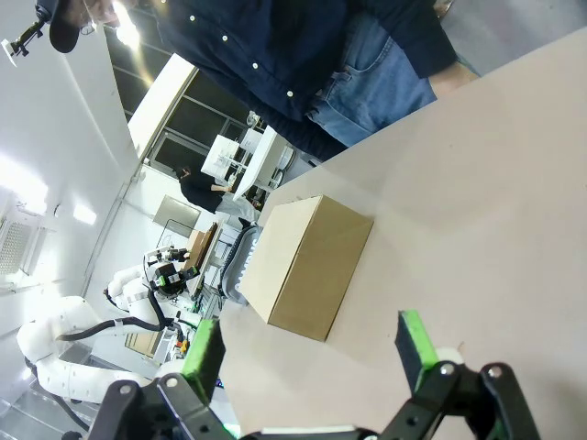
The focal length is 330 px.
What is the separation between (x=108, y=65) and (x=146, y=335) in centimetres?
279.3

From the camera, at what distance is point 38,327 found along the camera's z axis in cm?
72.8

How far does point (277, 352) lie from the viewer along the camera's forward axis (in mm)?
559

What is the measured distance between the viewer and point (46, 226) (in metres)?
2.870

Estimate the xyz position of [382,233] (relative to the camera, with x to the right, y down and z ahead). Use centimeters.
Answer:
(11.6, 0.8, 42.1)

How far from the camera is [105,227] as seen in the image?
522.2cm

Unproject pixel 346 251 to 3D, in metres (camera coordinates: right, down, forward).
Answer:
(0.072, 0.033, 0.447)

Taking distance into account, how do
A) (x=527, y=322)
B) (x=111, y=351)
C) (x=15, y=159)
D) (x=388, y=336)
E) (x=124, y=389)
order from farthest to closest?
(x=111, y=351), (x=15, y=159), (x=388, y=336), (x=527, y=322), (x=124, y=389)

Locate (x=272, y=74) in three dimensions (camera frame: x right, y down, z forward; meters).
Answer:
(-0.041, -0.299, 0.604)

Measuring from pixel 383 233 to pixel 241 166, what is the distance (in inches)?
182.31

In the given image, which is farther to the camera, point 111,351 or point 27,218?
point 111,351

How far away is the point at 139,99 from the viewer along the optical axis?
5315mm

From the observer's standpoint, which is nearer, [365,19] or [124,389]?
[124,389]

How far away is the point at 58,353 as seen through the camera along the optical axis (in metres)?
0.750

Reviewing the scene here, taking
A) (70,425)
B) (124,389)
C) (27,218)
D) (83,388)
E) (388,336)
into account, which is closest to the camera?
(124,389)

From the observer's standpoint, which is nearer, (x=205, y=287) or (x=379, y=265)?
(x=379, y=265)

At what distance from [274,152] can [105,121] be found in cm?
269.8

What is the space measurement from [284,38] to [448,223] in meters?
0.439

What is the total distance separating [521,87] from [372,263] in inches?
10.93

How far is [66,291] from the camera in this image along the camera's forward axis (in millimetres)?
4147

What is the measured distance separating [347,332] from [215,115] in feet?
20.516

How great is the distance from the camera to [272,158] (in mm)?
1966

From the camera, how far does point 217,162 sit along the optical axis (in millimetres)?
4826
